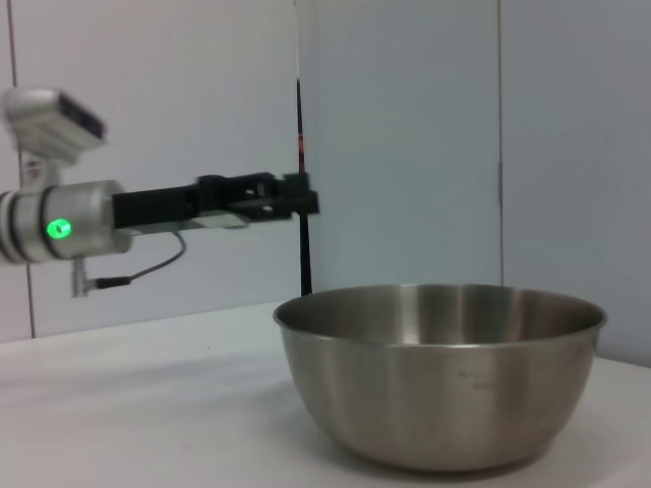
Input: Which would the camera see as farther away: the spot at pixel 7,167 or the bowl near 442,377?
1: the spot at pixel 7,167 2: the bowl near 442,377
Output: 1: the spot at pixel 7,167
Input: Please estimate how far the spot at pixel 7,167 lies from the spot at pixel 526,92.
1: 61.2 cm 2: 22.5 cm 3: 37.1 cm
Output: 1: 61.2 cm
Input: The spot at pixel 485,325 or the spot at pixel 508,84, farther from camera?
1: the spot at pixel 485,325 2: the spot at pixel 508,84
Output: 2: the spot at pixel 508,84
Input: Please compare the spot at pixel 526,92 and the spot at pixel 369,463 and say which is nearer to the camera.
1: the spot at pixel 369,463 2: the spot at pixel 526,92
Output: 1: the spot at pixel 369,463
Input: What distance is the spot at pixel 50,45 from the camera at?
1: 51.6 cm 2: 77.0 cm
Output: 2: 77.0 cm
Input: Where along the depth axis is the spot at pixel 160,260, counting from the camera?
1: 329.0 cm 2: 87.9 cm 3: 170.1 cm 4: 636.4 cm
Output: 2: 87.9 cm
